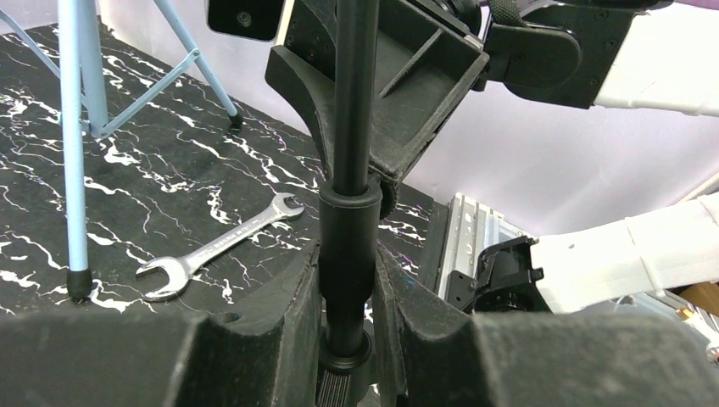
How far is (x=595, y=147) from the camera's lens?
55.1cm

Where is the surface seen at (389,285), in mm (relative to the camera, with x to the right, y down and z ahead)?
(10, 21, 98)

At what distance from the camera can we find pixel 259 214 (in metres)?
0.472

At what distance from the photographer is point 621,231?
1.034 ft

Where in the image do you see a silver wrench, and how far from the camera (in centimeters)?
[222,246], 42.0 centimeters

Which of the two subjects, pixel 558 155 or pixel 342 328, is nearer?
pixel 342 328

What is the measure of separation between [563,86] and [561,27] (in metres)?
0.034

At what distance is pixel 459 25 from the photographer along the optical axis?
0.169m

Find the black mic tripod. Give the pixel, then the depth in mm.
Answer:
(352,127), 97 mm

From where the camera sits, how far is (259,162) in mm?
547

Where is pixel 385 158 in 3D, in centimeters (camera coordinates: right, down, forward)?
(1.1, -1.6, 12.1)

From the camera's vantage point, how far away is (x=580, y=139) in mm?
551

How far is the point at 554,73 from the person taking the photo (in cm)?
21.4

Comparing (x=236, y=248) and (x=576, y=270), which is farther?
(x=236, y=248)

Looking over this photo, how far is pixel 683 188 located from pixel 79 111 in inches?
30.29

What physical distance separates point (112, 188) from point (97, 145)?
0.080 metres

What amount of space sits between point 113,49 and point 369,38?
705mm

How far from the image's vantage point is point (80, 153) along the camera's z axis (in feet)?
1.002

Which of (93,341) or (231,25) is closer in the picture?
(93,341)
